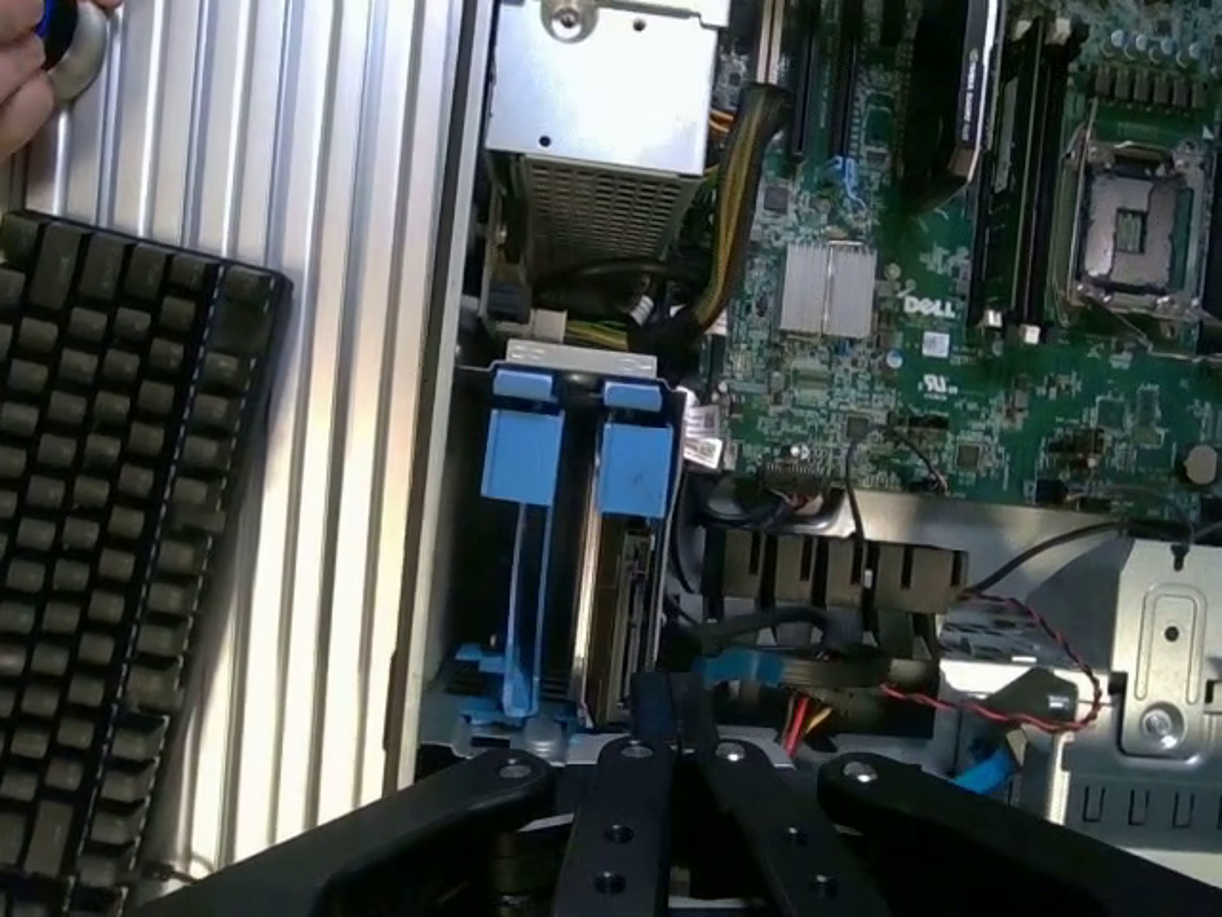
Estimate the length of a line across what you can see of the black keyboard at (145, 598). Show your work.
Actual size ≈ 27.0 cm
Opposite edges: (145, 243), (145, 828)
Size in pixels = 828 − 243 = 585 px
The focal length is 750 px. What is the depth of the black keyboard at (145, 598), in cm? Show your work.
Distance = focal length × actual size ÷ size in pixels = 750 × 27.0 ÷ 585 = 34.6 cm
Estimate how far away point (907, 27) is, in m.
0.37
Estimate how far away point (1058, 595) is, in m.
0.33
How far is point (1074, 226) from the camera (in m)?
0.37
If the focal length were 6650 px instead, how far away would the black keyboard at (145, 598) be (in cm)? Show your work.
Distance = focal length × actual size ÷ size in pixels = 6650 × 27.0 ÷ 585 = 306.9 cm
